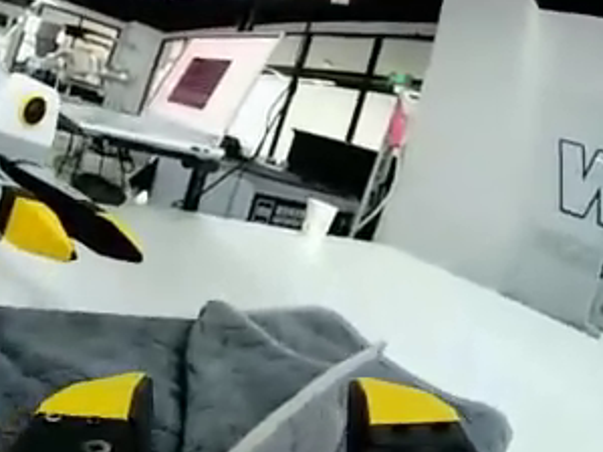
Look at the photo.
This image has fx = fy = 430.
So how far away from us is the spot at <158, 335> in this picture?
[A] 40.6 cm [B] 28.8 cm [C] 14.5 cm [D] 20.4 cm
[B]
Range to the spot at <400, 134>?
[A] 88.6 cm [B] 501.8 cm [C] 281.5 cm [D] 157.9 cm
[C]
Tell me how far into the scene the spot at <418, 398> sits, measured from the camera.
[A] 9.3 cm [B] 14.8 cm [C] 3.7 cm [D] 5.9 cm
[A]
Is the distance from the camera to the spot at <228, 404> smaller than the distance from the camera to the spot at <71, 17>?
[A] No [B] Yes
[B]
From where the camera stands, is the spot at <210, 130> or the spot at <563, 247> closer?
[A] the spot at <563, 247> [B] the spot at <210, 130>
[B]
